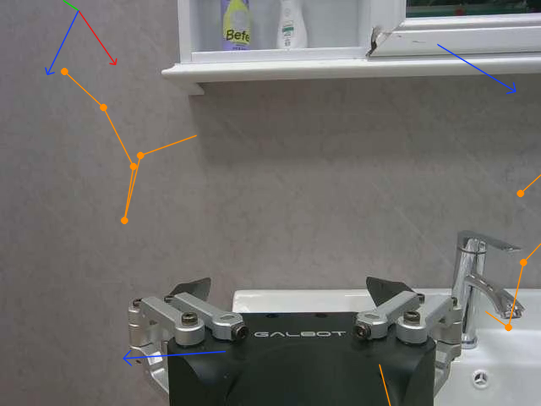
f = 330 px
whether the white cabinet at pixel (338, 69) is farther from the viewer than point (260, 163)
No
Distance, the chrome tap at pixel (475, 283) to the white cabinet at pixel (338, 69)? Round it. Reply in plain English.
38 cm
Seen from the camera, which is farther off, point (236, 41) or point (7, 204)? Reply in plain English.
I think point (7, 204).
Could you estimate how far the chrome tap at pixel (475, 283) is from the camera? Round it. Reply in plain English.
Approximately 50 cm.
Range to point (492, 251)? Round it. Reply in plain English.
I'd say 56 cm.
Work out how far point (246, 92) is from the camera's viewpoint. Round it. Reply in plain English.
58 cm or so.
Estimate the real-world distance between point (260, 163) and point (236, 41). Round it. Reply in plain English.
I'd say 20 cm.
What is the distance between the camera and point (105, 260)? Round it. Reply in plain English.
Roughly 64 cm from the viewpoint.
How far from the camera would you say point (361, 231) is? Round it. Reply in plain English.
61 cm or so.
